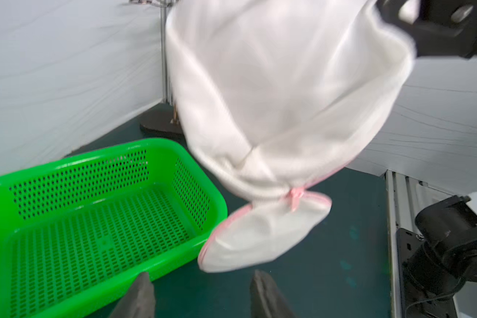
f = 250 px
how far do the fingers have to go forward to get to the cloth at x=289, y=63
approx. 8.5cm
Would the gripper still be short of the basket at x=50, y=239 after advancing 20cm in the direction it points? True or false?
true
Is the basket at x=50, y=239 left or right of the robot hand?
left
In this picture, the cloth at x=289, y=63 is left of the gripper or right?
right
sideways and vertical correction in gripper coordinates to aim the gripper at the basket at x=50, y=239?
left by 26.4cm, down by 23.7cm
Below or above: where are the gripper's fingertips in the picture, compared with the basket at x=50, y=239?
below
